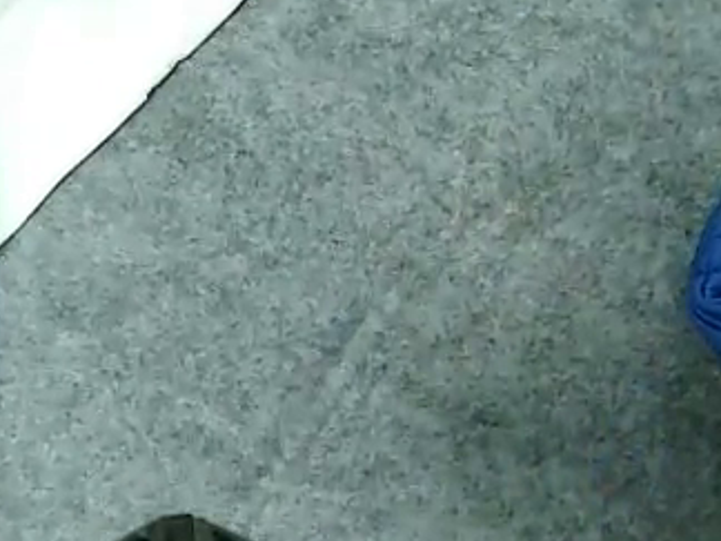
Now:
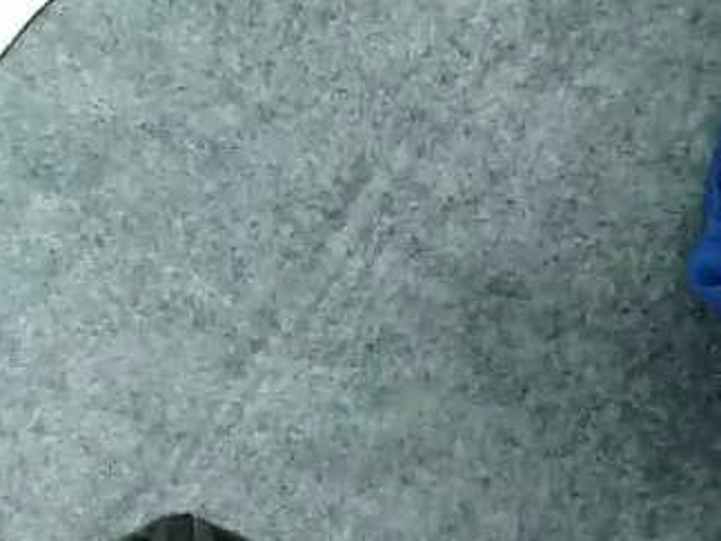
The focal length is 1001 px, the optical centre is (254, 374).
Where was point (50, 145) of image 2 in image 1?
[75, 290]
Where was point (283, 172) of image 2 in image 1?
[285, 314]
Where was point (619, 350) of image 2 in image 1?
[598, 476]
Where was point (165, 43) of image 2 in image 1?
[180, 201]
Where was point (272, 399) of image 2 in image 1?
[276, 521]
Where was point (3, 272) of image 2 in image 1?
[29, 403]
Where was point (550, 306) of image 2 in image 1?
[532, 434]
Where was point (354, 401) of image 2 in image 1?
[353, 523]
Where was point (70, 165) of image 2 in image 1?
[93, 307]
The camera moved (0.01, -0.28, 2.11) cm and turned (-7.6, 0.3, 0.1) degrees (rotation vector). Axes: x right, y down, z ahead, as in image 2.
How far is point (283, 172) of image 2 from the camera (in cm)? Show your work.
Match in image 1: (285, 314)
Lens distortion: small
With the camera's turn undone = (285, 314) rotated by (7.6, -0.3, -0.1) degrees = (280, 179)
Disparity in y = 179 - 172 = 7 px, too small to triangulate
Depth by eye ≈ 24.0 cm
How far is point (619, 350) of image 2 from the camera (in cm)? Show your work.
Match in image 1: (598, 476)
Lens distortion: small
With the camera's turn undone = (598, 476) rotated by (7.6, -0.3, -0.1) degrees = (591, 342)
Disparity in x = 591 - 619 = -28 px
Pixels from centre = 591 - 254 = 337 px
Depth = (focal length · move right - pixels from centre · move ahead) / disparity = (1001 · 0.01 - 337 · 2.11) / (-28) = (10.01 - 711.07) / (-28) = -701.06 / (-28) = 25.0 cm
